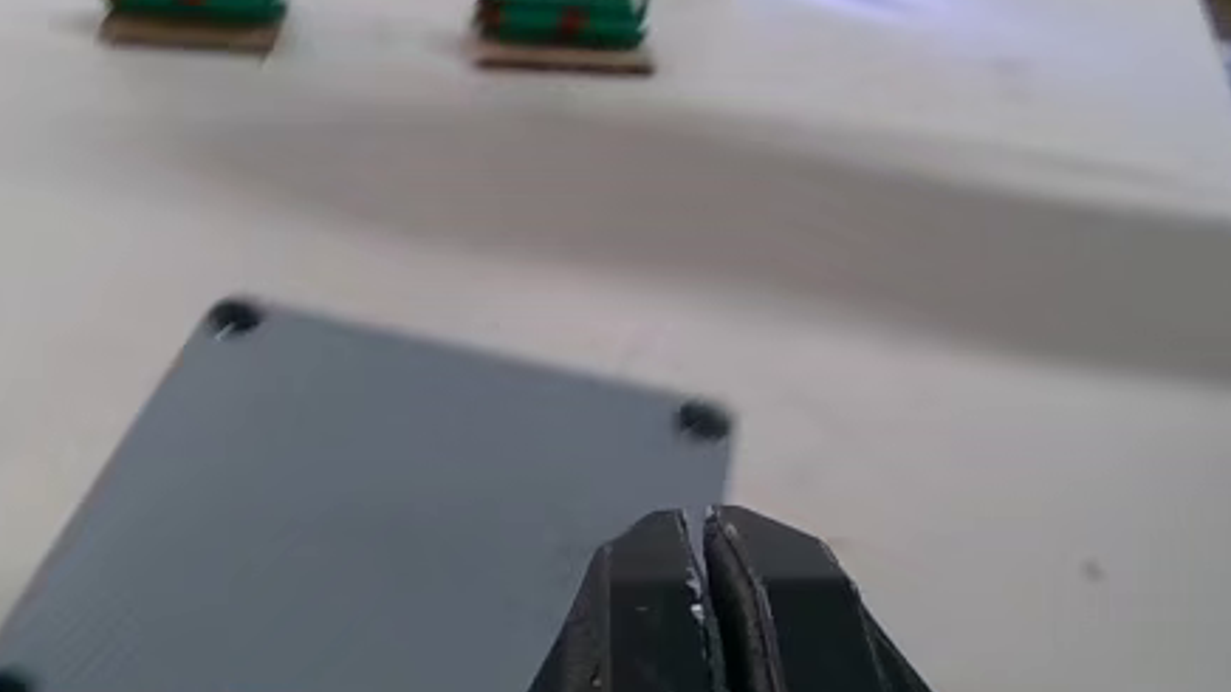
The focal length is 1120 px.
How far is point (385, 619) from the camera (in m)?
0.13
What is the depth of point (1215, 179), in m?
0.32
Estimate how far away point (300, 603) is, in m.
0.13
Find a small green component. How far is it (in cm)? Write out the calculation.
Position in the image: (518, 12)
Edges: (475, 9), (644, 21)
Apparent span = sqrt((644 - 475)^2 + (21 - 9)^2) = 169 px
Actual span: about 4.7 cm
Distance = focal length * actual span / apparent span = 1120 * 4.7 / 169 = 31.1 cm
